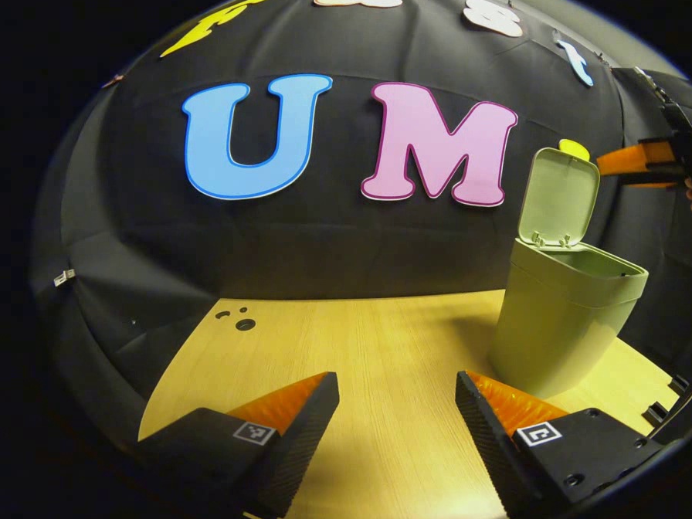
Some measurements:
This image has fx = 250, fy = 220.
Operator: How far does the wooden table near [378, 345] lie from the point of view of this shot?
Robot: I'd say 48.6 cm.
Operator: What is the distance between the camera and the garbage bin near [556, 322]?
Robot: 23.0 cm from the camera.
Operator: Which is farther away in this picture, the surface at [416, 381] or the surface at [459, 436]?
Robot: The surface at [416, 381] is the farther one.
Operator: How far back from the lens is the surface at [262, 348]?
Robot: About 48.5 cm.
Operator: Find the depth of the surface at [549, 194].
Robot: Around 31.1 cm.
